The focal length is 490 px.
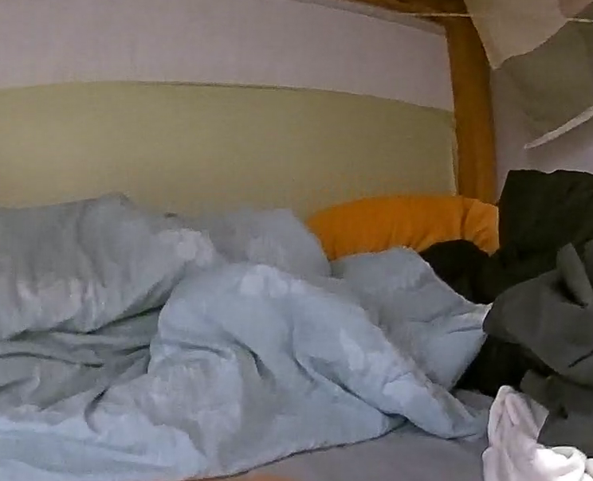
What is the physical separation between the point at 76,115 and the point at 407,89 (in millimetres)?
789

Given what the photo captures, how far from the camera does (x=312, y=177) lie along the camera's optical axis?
108.5cm

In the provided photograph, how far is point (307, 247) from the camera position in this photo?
2.481 feet

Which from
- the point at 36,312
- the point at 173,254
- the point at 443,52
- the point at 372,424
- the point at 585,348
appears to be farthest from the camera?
the point at 443,52

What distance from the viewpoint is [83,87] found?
926 millimetres

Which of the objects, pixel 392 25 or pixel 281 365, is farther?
pixel 392 25

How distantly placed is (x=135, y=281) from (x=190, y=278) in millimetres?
77

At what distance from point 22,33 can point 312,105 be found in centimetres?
66.8

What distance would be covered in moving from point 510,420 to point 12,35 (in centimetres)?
111.4

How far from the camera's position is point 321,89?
1.11m

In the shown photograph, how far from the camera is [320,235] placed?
3.095 feet

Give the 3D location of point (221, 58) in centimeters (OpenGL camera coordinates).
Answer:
(-15.4, 41.4, -103.5)

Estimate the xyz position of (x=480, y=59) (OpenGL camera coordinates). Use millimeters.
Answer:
(502, 519, -1219)

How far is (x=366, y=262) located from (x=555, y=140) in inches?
23.72

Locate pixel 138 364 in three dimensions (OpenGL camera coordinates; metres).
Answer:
(-0.189, -0.144, -0.548)

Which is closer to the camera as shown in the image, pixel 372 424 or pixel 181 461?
pixel 181 461

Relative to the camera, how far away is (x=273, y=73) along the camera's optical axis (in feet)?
3.53

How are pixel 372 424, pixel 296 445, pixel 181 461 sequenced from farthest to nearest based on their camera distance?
pixel 372 424
pixel 296 445
pixel 181 461

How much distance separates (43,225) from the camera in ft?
2.26

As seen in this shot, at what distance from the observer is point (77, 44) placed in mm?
925

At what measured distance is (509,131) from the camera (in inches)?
45.48

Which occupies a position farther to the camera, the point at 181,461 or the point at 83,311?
the point at 83,311

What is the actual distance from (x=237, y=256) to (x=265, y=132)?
441mm
